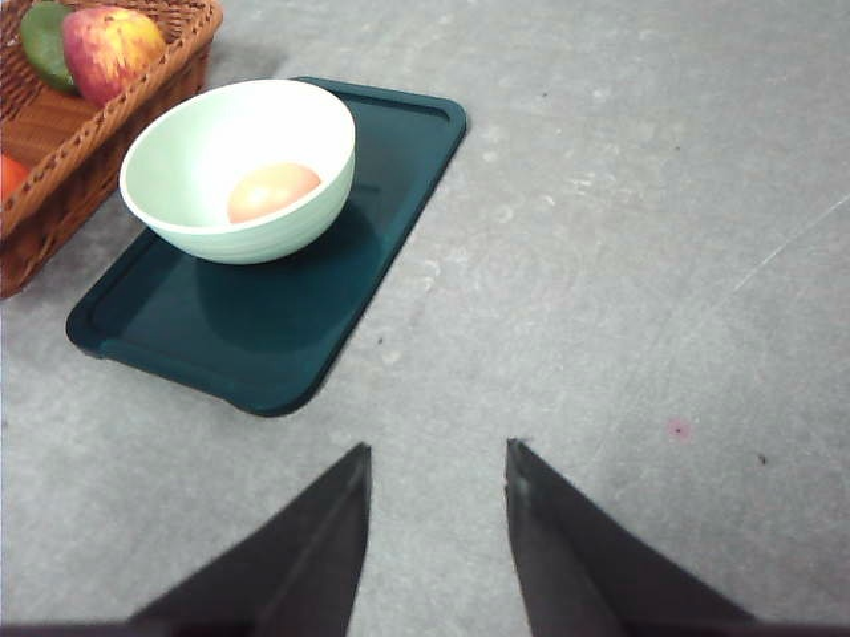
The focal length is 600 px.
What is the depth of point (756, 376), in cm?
29.8
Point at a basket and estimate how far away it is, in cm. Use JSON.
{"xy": [75, 142], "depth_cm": 36.2}
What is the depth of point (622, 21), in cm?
49.3
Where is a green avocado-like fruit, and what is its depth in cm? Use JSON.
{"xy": [43, 19], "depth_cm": 45.7}
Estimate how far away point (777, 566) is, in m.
0.248
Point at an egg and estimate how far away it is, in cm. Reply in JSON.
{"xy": [272, 186], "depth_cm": 34.4}
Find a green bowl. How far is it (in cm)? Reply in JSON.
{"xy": [187, 159], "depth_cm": 37.9}
